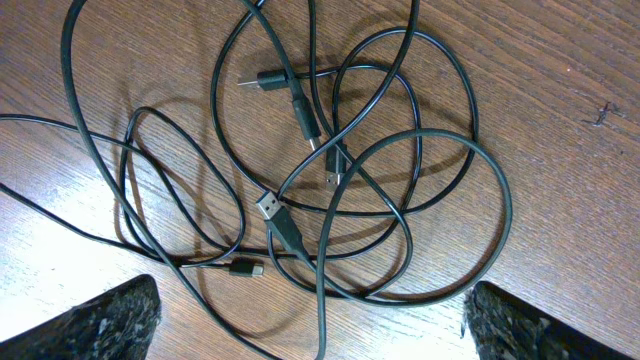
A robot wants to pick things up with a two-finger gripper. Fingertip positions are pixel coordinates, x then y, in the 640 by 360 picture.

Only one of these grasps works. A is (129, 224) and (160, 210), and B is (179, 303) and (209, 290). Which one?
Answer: A

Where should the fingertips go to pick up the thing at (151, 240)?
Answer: [[125, 219], [155, 197]]

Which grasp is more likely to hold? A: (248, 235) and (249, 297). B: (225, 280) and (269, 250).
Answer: A

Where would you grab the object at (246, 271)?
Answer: [[248, 247], [249, 285]]

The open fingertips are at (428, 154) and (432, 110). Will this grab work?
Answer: Yes

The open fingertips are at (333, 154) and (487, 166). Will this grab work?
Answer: No

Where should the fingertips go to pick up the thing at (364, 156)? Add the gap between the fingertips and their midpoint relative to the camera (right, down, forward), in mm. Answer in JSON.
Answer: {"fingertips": [[411, 109], [414, 157]], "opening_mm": 28, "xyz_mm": [53, -27, 188]}

